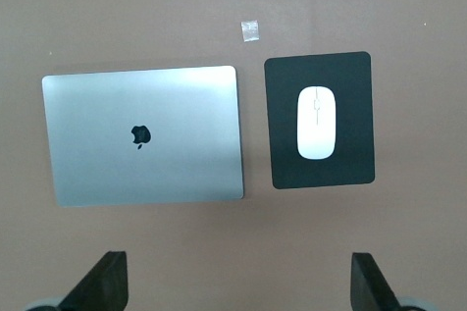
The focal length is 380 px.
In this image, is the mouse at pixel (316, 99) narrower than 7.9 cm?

Yes.

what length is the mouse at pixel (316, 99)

About 11.4 cm, I think.

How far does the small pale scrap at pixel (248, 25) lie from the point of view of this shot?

I'd estimate 57.9 cm.

